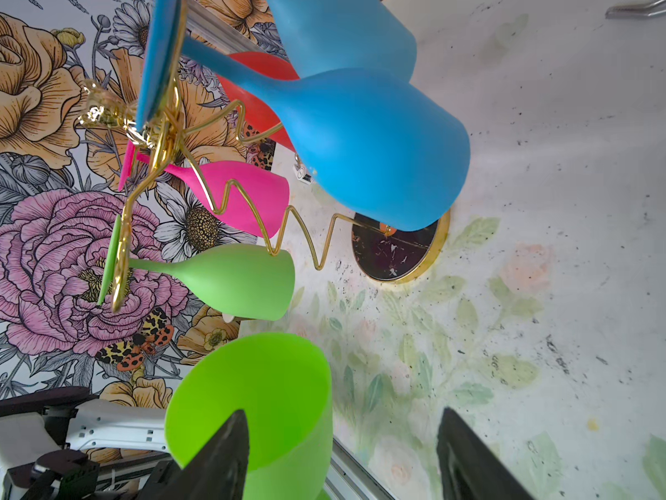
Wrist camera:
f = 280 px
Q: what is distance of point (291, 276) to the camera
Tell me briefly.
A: It's 12.6 inches away.
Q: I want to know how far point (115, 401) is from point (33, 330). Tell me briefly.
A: The distance is about 8.9 inches.
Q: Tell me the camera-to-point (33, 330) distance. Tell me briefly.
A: Close to 22.6 inches.
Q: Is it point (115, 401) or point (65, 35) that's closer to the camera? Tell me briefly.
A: Going with point (65, 35).
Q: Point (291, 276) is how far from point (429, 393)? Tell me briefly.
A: About 8.1 inches apart.
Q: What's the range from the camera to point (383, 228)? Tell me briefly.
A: The camera is 15.5 inches from point (383, 228).
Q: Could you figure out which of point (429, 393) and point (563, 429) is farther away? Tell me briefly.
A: Farther: point (429, 393)
